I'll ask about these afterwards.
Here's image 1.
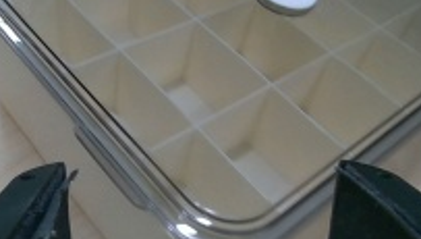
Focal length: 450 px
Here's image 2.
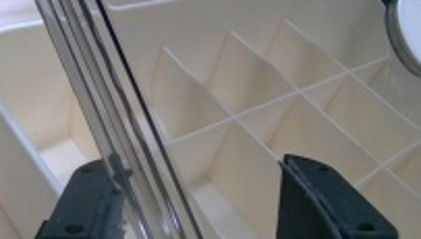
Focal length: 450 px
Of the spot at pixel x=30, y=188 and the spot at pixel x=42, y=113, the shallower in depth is the spot at pixel x=30, y=188.
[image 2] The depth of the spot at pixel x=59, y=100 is 22.9 centimeters.
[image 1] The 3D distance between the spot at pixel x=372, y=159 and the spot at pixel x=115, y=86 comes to 14.2 centimeters.
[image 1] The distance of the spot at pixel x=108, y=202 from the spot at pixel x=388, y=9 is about 28.2 centimeters.
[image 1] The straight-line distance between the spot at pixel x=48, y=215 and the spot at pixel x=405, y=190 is 6.9 centimeters.
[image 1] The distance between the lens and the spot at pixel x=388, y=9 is 37.3 centimeters.
